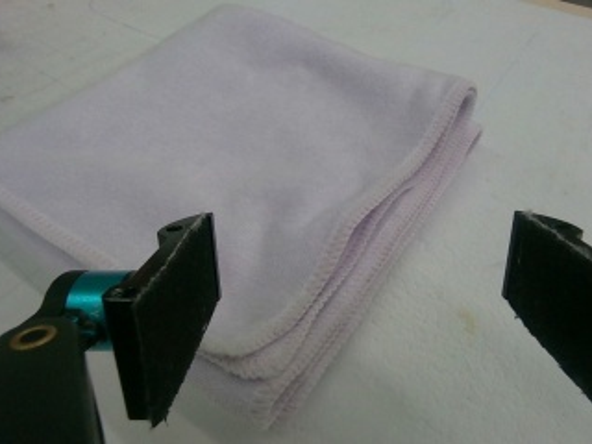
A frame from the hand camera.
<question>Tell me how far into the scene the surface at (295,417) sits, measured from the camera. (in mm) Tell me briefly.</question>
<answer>Looking through the camera, the surface at (295,417) is about 140 mm away.</answer>
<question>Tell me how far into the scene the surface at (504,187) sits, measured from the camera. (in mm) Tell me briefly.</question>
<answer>Looking through the camera, the surface at (504,187) is about 202 mm away.</answer>
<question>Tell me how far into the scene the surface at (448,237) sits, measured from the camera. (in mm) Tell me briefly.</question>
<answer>Looking through the camera, the surface at (448,237) is about 184 mm away.</answer>
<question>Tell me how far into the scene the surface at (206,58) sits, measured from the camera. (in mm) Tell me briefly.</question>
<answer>Looking through the camera, the surface at (206,58) is about 211 mm away.</answer>
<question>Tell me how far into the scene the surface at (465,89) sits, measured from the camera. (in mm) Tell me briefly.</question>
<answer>Looking through the camera, the surface at (465,89) is about 177 mm away.</answer>
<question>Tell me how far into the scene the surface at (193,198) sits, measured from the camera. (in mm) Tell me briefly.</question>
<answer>Looking through the camera, the surface at (193,198) is about 165 mm away.</answer>
